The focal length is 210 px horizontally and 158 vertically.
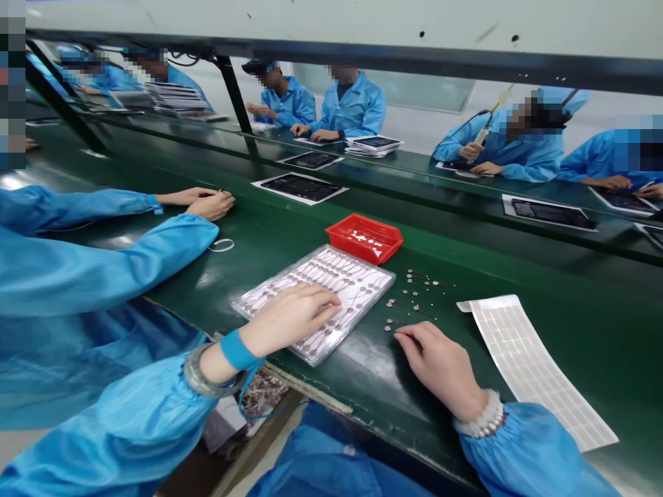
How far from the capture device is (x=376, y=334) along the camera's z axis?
1.100 feet

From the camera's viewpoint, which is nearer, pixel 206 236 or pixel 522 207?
pixel 206 236

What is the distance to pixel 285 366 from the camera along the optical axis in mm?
318

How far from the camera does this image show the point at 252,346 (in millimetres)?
232

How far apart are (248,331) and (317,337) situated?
0.338 feet

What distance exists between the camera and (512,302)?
325mm

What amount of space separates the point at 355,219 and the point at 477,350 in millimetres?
401

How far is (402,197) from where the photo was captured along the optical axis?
0.695 meters

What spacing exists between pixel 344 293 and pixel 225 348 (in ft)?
0.589

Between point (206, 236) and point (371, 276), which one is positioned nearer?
point (371, 276)

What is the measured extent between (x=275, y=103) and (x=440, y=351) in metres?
2.082

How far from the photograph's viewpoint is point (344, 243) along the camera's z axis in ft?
1.449

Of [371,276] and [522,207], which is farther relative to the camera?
[522,207]

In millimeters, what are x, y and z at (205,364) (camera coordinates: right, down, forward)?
(-116, 145, 228)

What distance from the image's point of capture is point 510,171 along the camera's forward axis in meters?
0.866

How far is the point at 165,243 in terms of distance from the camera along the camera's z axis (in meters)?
0.462

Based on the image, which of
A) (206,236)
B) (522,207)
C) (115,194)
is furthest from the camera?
(522,207)

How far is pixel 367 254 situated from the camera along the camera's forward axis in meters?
0.419

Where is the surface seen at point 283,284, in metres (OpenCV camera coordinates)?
(-0.077, 0.080, 0.384)

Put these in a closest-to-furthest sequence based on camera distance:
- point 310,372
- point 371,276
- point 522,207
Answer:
point 310,372 → point 371,276 → point 522,207

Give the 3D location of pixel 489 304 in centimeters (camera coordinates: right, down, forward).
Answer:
(27.1, 12.7, 32.7)

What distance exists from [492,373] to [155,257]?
0.593 m

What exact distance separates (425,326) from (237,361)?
220mm
